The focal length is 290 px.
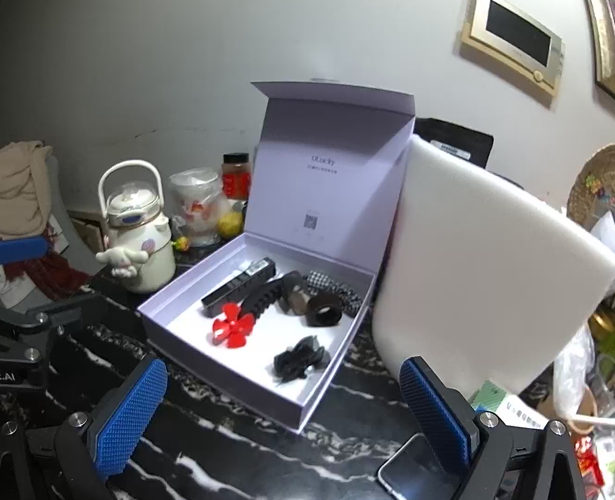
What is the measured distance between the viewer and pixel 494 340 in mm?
202

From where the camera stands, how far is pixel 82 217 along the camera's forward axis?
2.914 ft

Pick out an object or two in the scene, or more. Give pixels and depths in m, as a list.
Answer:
- phone (414, 481): 0.189 m

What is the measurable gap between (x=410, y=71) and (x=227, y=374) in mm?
591

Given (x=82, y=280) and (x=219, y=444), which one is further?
(x=82, y=280)

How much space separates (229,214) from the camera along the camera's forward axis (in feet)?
1.738

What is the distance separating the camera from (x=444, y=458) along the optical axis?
2.53 inches

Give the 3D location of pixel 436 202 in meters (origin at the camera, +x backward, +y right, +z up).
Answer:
(-0.246, 0.122, 0.046)

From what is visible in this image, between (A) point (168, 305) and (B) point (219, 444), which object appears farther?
(A) point (168, 305)

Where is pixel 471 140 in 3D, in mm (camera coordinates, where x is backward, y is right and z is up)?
(-311, 218, 147)

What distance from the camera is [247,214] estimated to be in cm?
45.2

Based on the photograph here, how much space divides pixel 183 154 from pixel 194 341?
0.540 metres

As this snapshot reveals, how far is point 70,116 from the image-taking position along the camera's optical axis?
2.256 ft

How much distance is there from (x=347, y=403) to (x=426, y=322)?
12.2 cm

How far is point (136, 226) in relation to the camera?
1.084 feet

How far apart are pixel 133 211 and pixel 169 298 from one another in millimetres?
122

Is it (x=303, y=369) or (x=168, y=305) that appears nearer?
(x=303, y=369)

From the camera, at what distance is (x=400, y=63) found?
45.5cm
